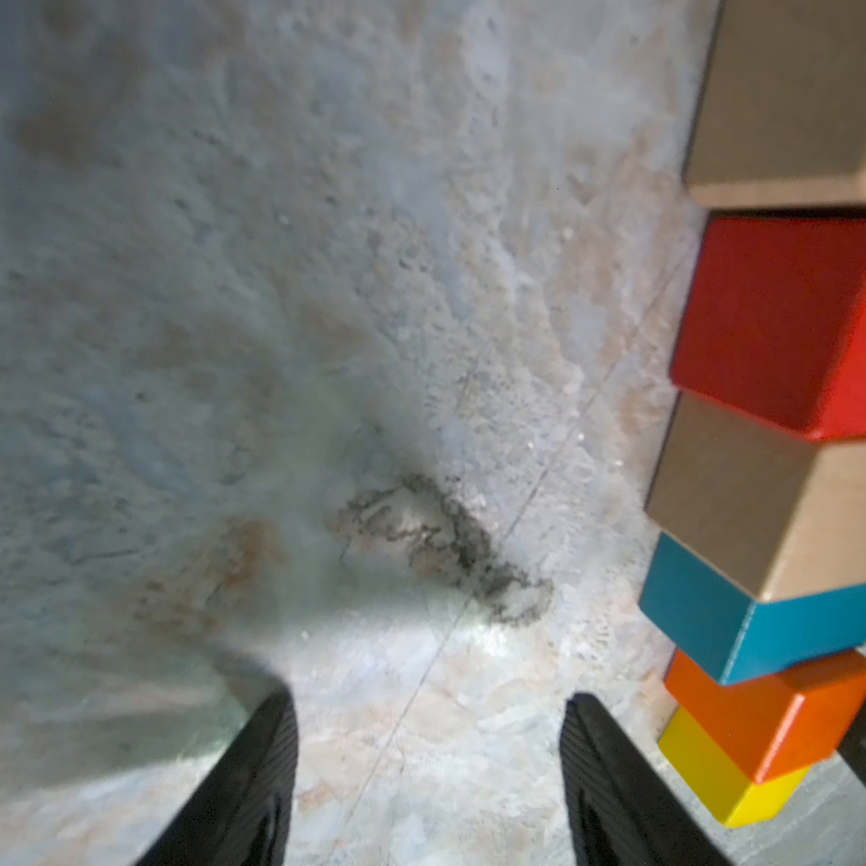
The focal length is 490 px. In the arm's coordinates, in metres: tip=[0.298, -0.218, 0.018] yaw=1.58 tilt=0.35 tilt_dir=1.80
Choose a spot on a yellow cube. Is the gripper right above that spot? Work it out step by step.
Yellow cube: pixel (739, 801)
Going straight down, the gripper lands at: (410, 677)
Offset right in the image ≈ 0.083 m
Offset up in the image ≈ -0.048 m
Image right, in the arm's axes = (cos(yaw), sin(yaw)) = (cos(1.58), sin(1.58)) = (-0.009, 1.000)
Image up, in the arm's axes = (-sin(yaw), cos(yaw)) = (-1.000, -0.009)
Move = offset right × image right + offset up × image up = 0.083 × (-0.009, 1.000) + (-0.048) × (-1.000, -0.009) = (0.047, 0.083) m
New position = tip + move = (0.298, -0.218) + (0.047, 0.083) = (0.345, -0.135) m
Length of the move = √(0.047² + 0.083²) = 0.095 m
Lined up (within 0.02 m)? 0.095 ≥ 0.02, so no
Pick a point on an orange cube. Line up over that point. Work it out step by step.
Orange cube: pixel (777, 719)
Going straight down, the gripper lands at: (410, 677)
Offset right in the image ≈ 0.078 m
Offset up in the image ≈ -0.013 m
Image right, in the arm's axes = (cos(yaw), sin(yaw)) = (cos(1.58), sin(1.58)) = (-0.009, 1.000)
Image up, in the arm's axes = (-sin(yaw), cos(yaw)) = (-1.000, -0.009)
Move = offset right × image right + offset up × image up = 0.078 × (-0.009, 1.000) + (-0.013) × (-1.000, -0.009) = (0.012, 0.078) m
New position = tip + move = (0.298, -0.218) + (0.012, 0.078) = (0.310, -0.140) m
Length of the move = √(0.012² + 0.078²) = 0.079 m
Already lined up (within 0.02 m)? 0.079 ≥ 0.02, so no
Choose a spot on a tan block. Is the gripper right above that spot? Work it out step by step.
Tan block: pixel (806, 518)
Going straight down, the gripper lands at: (410, 677)
Offset right in the image ≈ 0.060 m
Offset up in the image ≈ 0.041 m
Image right, in the arm's axes = (cos(yaw), sin(yaw)) = (cos(1.58), sin(1.58)) = (-0.009, 1.000)
Image up, in the arm's axes = (-sin(yaw), cos(yaw)) = (-1.000, -0.009)
Move = offset right × image right + offset up × image up = 0.060 × (-0.009, 1.000) + 0.041 × (-1.000, -0.009) = (-0.042, 0.060) m
New position = tip + move = (0.298, -0.218) + (-0.042, 0.060) = (0.256, -0.158) m
Length of the move = √((-0.042)² + 0.060²) = 0.073 m
Lined up (within 0.02 m)? 0.073 ≥ 0.02, so no
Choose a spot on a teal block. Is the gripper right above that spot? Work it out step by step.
Teal block: pixel (744, 639)
Going straight down, the gripper lands at: (410, 677)
Offset right in the image ≈ 0.063 m
Offset up in the image ≈ 0.011 m
Image right, in the arm's axes = (cos(yaw), sin(yaw)) = (cos(1.58), sin(1.58)) = (-0.009, 1.000)
Image up, in the arm's axes = (-sin(yaw), cos(yaw)) = (-1.000, -0.009)
Move = offset right × image right + offset up × image up = 0.063 × (-0.009, 1.000) + 0.011 × (-1.000, -0.009) = (-0.012, 0.063) m
New position = tip + move = (0.298, -0.218) + (-0.012, 0.063) = (0.286, -0.155) m
Length of the move = √((-0.012)² + 0.063²) = 0.064 m
Lined up (within 0.02 m)? 0.064 ≥ 0.02, so no
